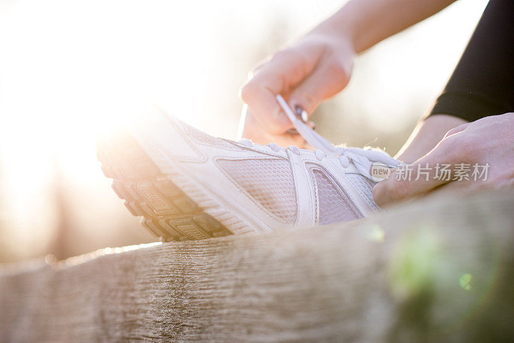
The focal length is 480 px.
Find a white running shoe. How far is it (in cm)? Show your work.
Pixel: (234, 181)
Endpoints: (103, 171), (371, 189)
Size in the image = sqrt((371 - 103)^2 + (189 - 171)^2) = 269 px
Physical size: about 20.0 cm
Distance from the camera = focal length * physical size / size in the image = 480 * 20.0 / 269 = 35.7 cm
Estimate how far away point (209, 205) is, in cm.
33.4
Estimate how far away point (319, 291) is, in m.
0.218
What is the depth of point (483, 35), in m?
0.541
